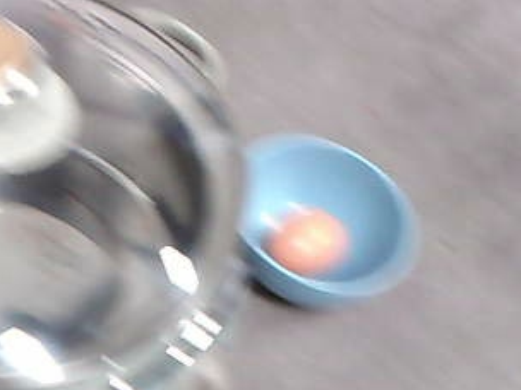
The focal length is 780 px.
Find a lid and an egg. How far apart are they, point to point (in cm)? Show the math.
Lid: at (11, 224), depth ~ 44.6 cm
Egg: at (311, 242), depth ~ 51.2 cm
Gap in the image plane ~ 17.7 cm
Depth gap = 51.2 - 44.6 = 6.6 cm
Straight-line distance = sqrt(gap in the image plane**2 + depth gap**2) = sqrt(17.7**2 + 6.6**2) = 18.9 cm
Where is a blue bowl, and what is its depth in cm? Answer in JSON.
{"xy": [295, 170], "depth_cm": 53.6}
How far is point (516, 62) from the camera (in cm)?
71.8
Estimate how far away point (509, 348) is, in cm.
54.2
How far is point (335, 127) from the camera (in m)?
0.620
